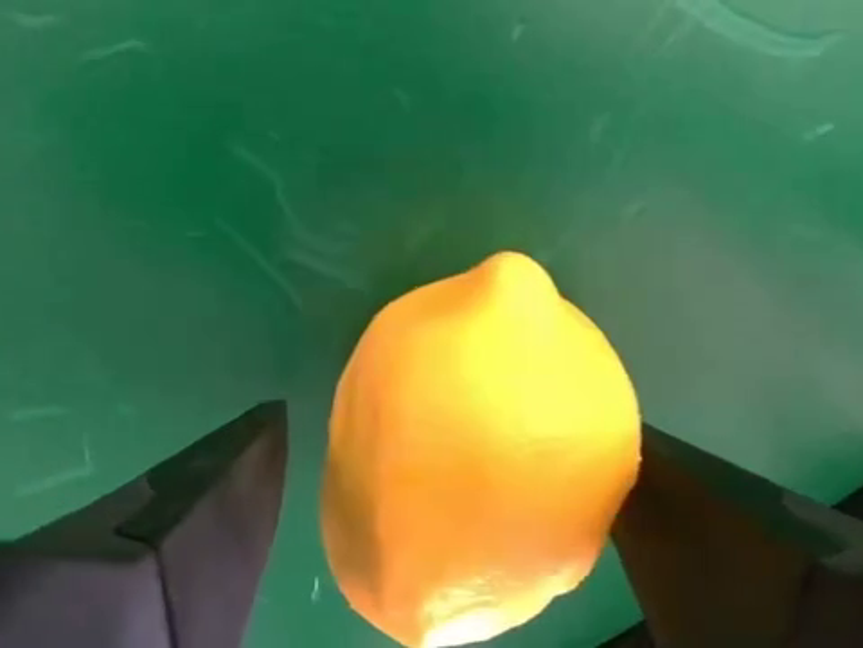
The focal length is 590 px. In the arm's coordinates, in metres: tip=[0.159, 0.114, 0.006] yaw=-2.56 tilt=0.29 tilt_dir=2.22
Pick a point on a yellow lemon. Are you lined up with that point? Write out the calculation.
Yellow lemon: at (482, 467)
Going straight down, the gripper lands at: (448, 425)
Gap right in the image ≈ 0.002 m
Gap up in the image ≈ 0.019 m (measured parallel to the ground, though from here the point appears below the landing spot)
Image right, in the arm's axes = (cos(yaw), sin(yaw)) = (cos(-2.56), sin(-2.56)) = (-0.836, -0.549)
Image up, in the arm's axes = (-sin(yaw), cos(yaw)) = (0.549, -0.836)
Move = gap right × image right + gap up × image up = 0.002 × (-0.836, -0.549) + 0.019 × (0.549, -0.836) = (0.009, -0.017) m
New position = tip + move = (0.159, 0.114) + (0.009, -0.017) = (0.168, 0.097) m
Length of the move = √(0.009² + (-0.017)²) = 0.019 m
Lined up (within 0.02 m)? 0.019 < 0.02, so yes
